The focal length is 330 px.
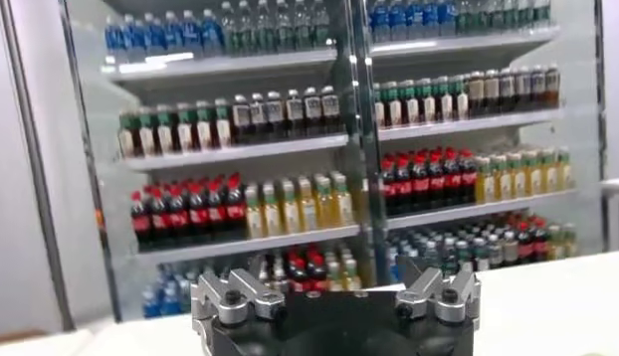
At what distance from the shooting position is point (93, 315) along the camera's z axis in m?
1.894

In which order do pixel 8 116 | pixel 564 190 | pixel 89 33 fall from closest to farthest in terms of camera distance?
1. pixel 89 33
2. pixel 564 190
3. pixel 8 116

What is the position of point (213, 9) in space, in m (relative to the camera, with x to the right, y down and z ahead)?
(-0.405, -0.709, 1.385)

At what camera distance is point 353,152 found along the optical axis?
4.258ft

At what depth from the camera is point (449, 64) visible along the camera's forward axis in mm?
1585

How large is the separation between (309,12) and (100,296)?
75.19 inches

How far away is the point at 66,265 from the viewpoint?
185.1 centimetres

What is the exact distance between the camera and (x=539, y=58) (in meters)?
1.551

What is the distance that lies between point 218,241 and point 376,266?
0.628m

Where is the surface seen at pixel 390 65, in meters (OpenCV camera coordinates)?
(0.369, -0.512, 1.494)

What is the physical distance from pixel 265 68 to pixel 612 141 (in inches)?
87.75

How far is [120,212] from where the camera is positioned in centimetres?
127.4

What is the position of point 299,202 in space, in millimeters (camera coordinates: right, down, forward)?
(-43, 100, 1341)

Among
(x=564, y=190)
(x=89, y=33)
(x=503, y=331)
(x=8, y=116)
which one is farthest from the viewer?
(x=8, y=116)

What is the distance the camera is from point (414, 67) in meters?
1.565

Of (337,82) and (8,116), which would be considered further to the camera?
(8,116)

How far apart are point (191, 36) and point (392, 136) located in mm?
896

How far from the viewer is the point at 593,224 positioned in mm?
1443

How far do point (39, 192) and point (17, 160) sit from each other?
0.201m

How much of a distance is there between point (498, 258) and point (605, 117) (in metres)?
0.708

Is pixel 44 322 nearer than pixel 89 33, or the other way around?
pixel 89 33

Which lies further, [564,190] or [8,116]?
[8,116]

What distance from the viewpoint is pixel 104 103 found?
4.090 feet
